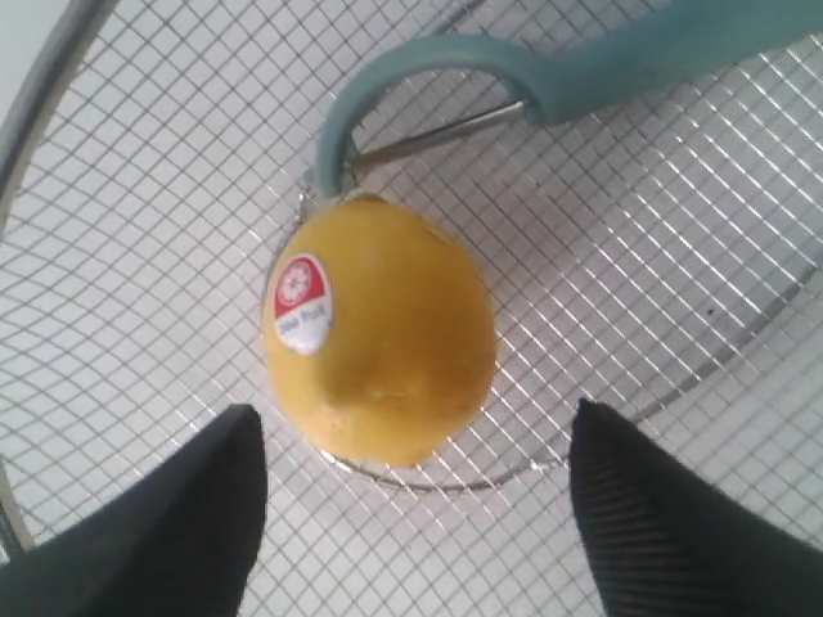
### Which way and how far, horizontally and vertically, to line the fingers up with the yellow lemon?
0.008 meters to the left and 0.015 meters up.

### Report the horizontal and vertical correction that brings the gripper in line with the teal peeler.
0.050 meters to the right and 0.066 meters up.

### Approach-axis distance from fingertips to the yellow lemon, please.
Roughly 0.019 meters.

